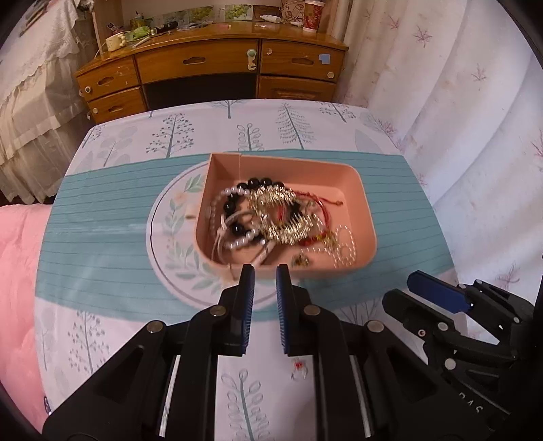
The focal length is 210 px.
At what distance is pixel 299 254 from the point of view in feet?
0.733

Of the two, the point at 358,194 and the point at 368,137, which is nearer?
the point at 358,194

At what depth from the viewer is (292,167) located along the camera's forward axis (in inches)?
9.65

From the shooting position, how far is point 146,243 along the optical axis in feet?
0.708

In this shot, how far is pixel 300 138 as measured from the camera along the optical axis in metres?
0.324

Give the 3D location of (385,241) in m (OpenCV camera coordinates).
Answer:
(0.156, 0.036, 0.242)

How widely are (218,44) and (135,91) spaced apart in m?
0.409

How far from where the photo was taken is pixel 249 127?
331mm

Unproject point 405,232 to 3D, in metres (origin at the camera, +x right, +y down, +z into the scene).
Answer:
(0.198, 0.026, 0.251)

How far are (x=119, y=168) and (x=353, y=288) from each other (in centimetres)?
37.4

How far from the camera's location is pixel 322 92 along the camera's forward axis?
0.785 m

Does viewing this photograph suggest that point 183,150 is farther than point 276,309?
Yes

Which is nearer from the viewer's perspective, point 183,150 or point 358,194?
point 358,194

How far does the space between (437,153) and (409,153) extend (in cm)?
9.8

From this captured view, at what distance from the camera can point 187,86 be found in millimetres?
703

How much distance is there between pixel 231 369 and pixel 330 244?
0.566 feet

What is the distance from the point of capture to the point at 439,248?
24.2 centimetres

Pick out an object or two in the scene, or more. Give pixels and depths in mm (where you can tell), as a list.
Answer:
- gold comb-like ornament (272, 200): 226 mm
- black bead bracelet (234, 207)
- pearl strand (238, 243)
- table (102, 221): 223 mm
- red cord bracelet (320, 203)
- wooden desk (210, 68): 650 mm
